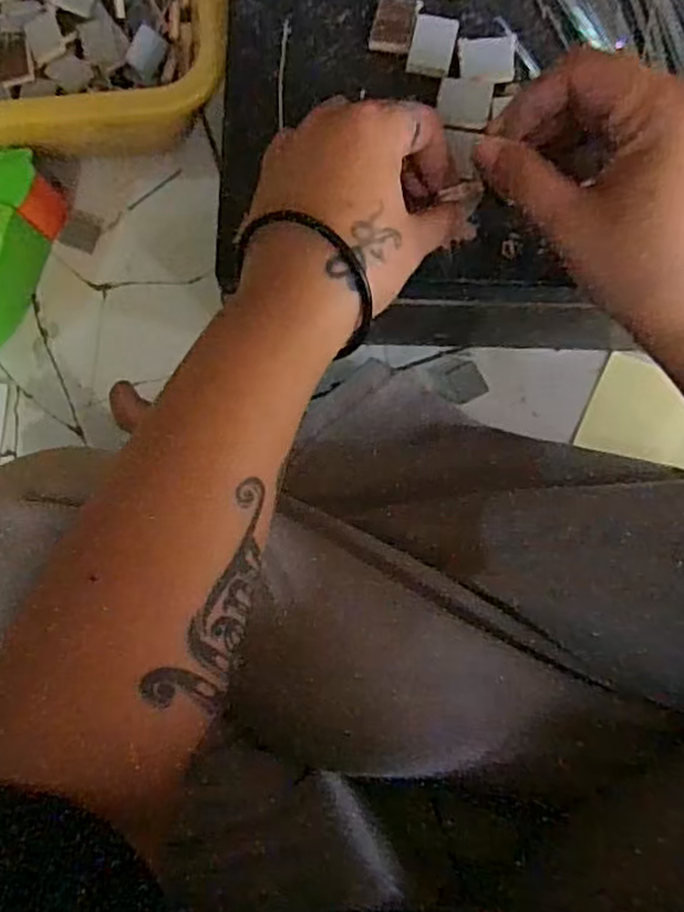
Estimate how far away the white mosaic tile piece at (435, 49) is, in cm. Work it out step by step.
Edge pixels: (440, 16), (425, 76)
Physical span ~ 2.9 cm
Apparent span = sqrt((440 - 425)**2 + (76 - 16)**2) = 62 px
Focal length ~ 700 px
Depth = focal length * physical span / apparent span = 700 * 2.9 / 62 = 32.7 cm
